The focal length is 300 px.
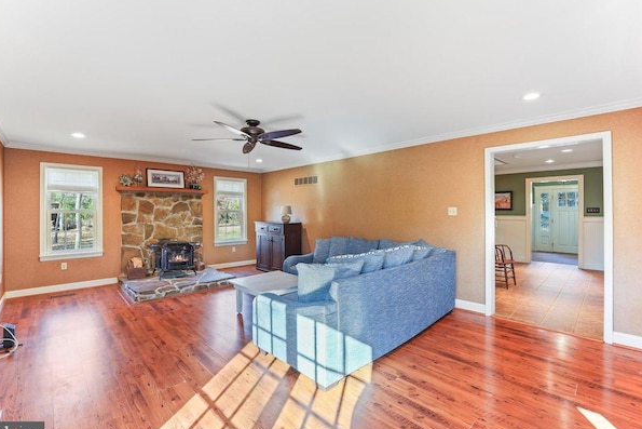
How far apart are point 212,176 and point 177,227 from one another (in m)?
1.48

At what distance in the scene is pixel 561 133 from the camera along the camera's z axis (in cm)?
360

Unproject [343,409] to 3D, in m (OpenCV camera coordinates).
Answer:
(0.16, 1.37, 2.13)

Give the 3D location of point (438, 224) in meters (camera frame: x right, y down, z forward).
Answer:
(1.77, 0.15, 4.56)

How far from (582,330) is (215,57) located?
4.76m

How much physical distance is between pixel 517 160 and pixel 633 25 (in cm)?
546

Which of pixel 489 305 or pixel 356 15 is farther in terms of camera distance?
pixel 489 305

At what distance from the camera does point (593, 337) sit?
337 cm

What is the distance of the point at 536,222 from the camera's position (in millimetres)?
10235

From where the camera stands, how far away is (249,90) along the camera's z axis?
9.30 feet

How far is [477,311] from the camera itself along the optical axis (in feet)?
13.6

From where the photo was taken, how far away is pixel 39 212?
16.5 ft

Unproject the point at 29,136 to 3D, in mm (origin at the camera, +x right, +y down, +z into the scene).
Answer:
(-4390, -1170, 4447)

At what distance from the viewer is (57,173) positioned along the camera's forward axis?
5248 millimetres

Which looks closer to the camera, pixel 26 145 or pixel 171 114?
pixel 171 114

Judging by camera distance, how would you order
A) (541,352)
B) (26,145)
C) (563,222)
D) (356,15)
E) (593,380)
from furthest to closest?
(563,222), (26,145), (541,352), (593,380), (356,15)

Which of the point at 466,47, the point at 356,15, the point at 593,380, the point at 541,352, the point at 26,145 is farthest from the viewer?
the point at 26,145

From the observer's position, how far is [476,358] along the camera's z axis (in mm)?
2881

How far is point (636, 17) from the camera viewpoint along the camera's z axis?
183 cm

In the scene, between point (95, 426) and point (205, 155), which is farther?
point (205, 155)

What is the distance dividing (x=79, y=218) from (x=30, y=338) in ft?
9.33

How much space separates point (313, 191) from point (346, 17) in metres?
5.00

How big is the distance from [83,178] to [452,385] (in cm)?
659
